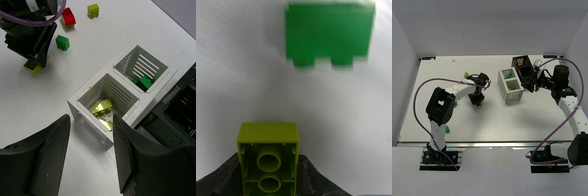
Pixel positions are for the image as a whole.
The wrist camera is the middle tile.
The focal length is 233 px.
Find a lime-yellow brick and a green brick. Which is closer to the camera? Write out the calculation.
Lime-yellow brick: pixel (268, 185), depth ≈ 13.6 cm
Green brick: pixel (330, 34), depth ≈ 8.4 cm
Comparison: 8.4 < 13.6
Closer to the camera: green brick
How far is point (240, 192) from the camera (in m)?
0.126
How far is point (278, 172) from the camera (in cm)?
13.2
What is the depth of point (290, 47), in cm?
8.7
